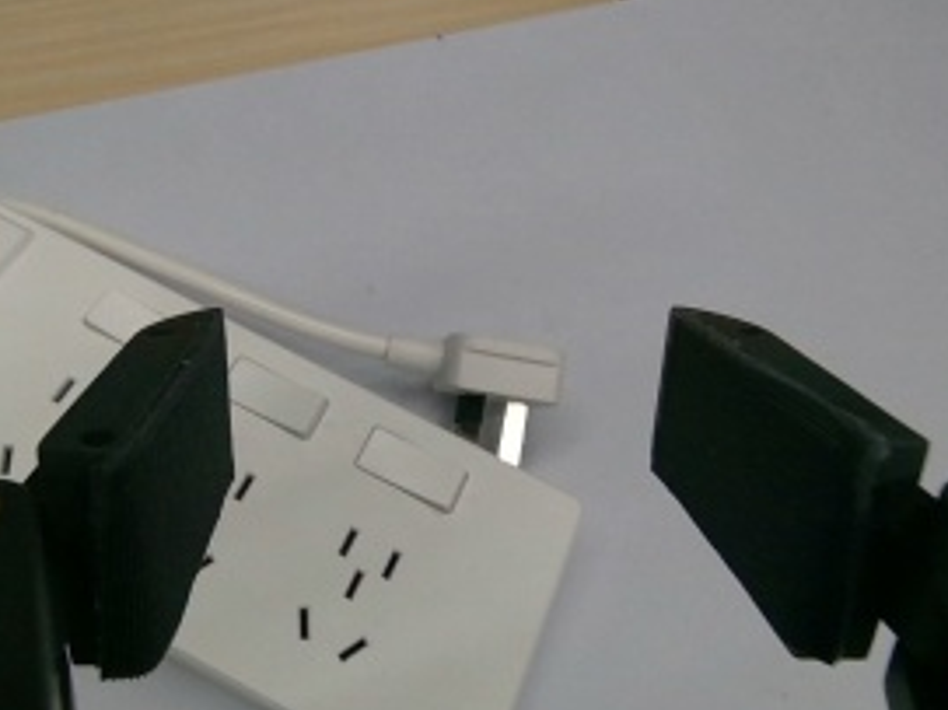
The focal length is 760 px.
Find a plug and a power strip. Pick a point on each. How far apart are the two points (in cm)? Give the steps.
Plug: at (501, 375), depth ≈ 21.9 cm
Power strip: at (376, 582), depth ≈ 19.6 cm
Offset across the image ≈ 6.4 cm
Depth offset = 21.9 - 19.6 = 2.3 cm
Straight-line distance = √(offset across the image² + depth offset²) = √(6.4² + 2.3²) = 6.8 cm
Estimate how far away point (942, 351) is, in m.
0.29
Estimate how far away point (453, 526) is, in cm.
20.6
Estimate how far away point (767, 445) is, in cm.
8.6
